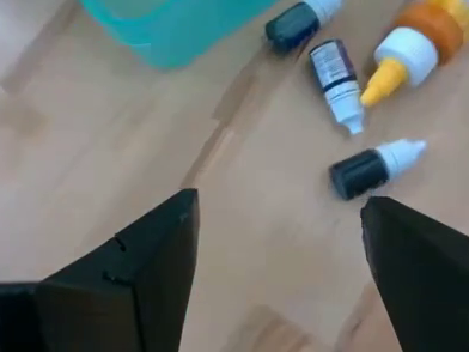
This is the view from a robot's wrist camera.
Prompt: If this photo were cropped to just its left half, would most of the white cap at (401, 155) survive the crop?
Response: no

Prompt: If detections are sorted by top-left-origin y in descending order, which comes first, the white cap at (401, 155) or the larger yellow-and-orange bottle at (449, 4)?
Response: the white cap

Prompt: Measuring distance in pixels from the image's bottom edge, which of the white cap at (401, 155) or the larger yellow-and-orange bottle at (449, 4) is closer?
Response: the white cap

